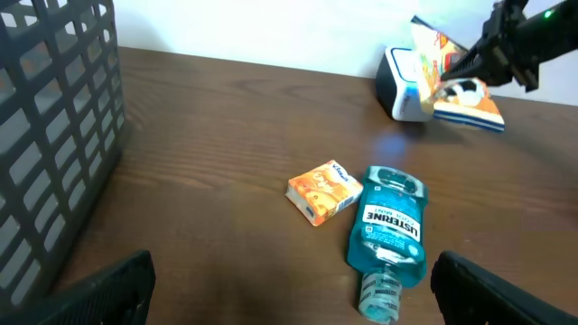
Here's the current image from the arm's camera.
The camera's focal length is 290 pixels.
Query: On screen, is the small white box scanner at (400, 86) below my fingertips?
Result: no
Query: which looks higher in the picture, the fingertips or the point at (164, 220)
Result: the point at (164, 220)
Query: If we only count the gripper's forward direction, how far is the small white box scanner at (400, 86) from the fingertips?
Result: 40.7 cm
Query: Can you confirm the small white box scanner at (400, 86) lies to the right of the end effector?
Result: yes
